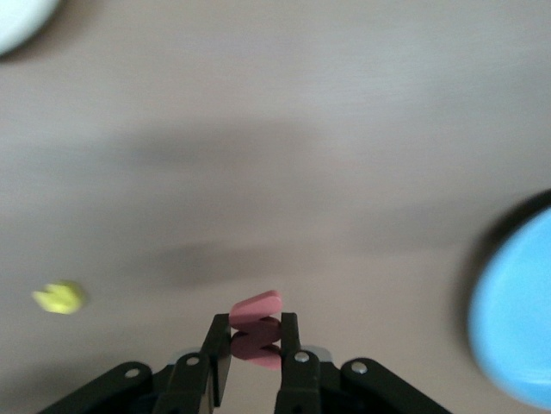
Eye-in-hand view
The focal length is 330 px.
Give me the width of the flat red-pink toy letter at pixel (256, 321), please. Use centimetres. 2.0 cm.
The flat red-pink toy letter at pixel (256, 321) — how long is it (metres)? 0.032 m.
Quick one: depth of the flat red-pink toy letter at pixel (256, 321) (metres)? 0.146 m.
